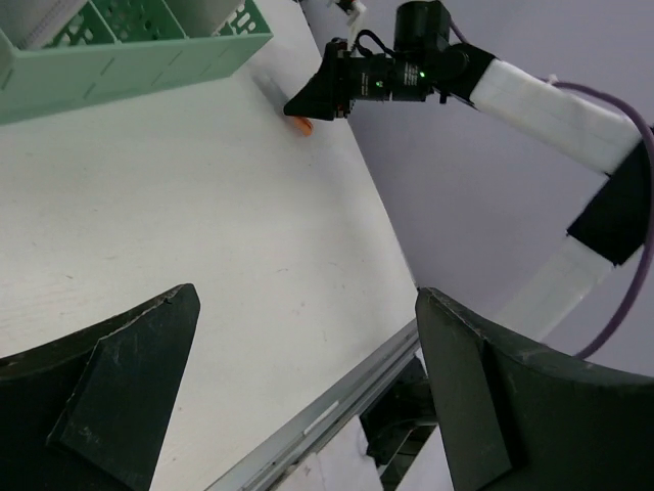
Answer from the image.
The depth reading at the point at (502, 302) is 0.76 m.
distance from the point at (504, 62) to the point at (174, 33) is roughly 0.36 m
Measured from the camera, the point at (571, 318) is 0.70 m away.
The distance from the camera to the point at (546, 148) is 0.68 m.
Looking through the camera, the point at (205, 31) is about 0.39 m away.
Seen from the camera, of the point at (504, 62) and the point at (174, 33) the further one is the point at (504, 62).
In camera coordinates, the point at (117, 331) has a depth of 0.10 m.
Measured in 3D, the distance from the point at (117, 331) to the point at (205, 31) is 0.38 m.
